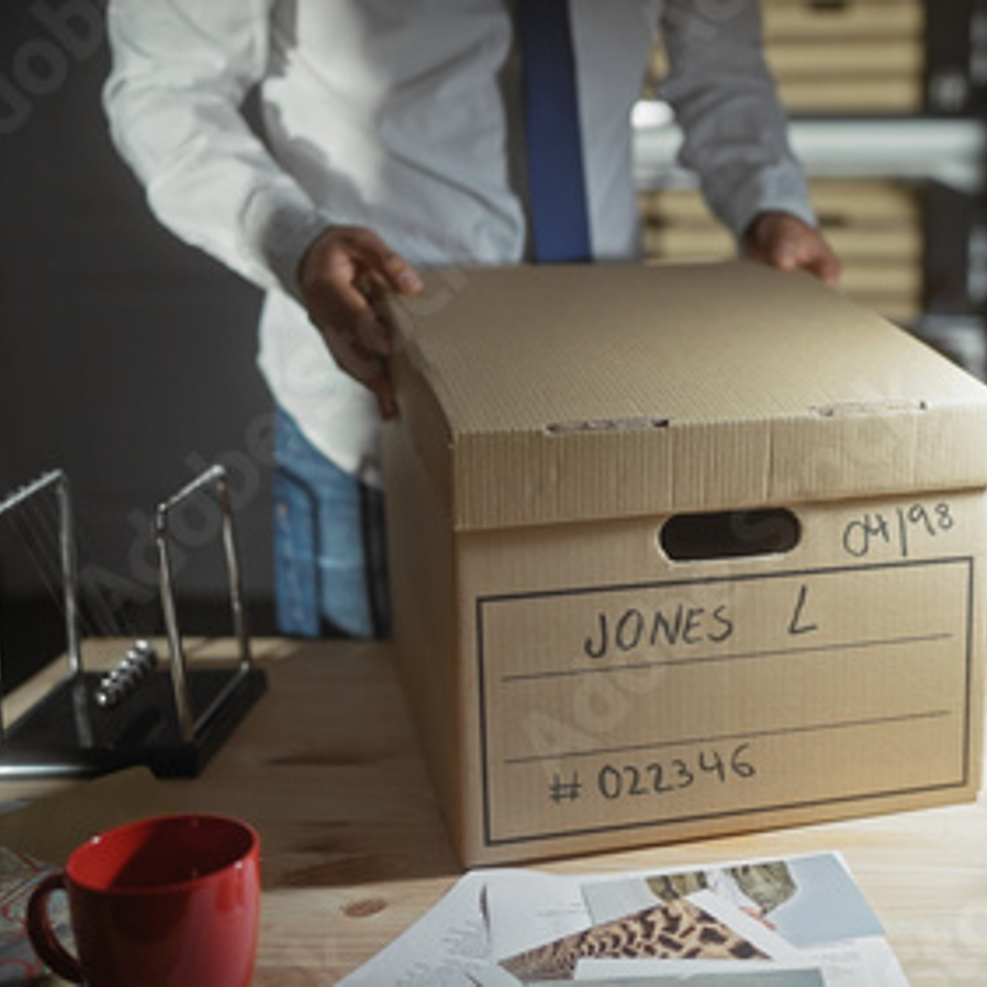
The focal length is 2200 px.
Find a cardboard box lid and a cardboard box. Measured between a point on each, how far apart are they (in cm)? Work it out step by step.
Cardboard box lid: at (673, 397), depth ≈ 126.3 cm
Cardboard box: at (680, 558), depth ≈ 136.5 cm
Difference across the image ≈ 9.5 cm
Depth difference = 136.5 − 126.3 = 10.2 cm
Straight-line distance = √(difference across the image² + depth difference²) = √(9.5² + 10.2²) = 13.9 cm
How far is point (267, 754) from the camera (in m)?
1.409
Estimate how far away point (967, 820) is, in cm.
132.5
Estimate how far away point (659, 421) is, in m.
1.224
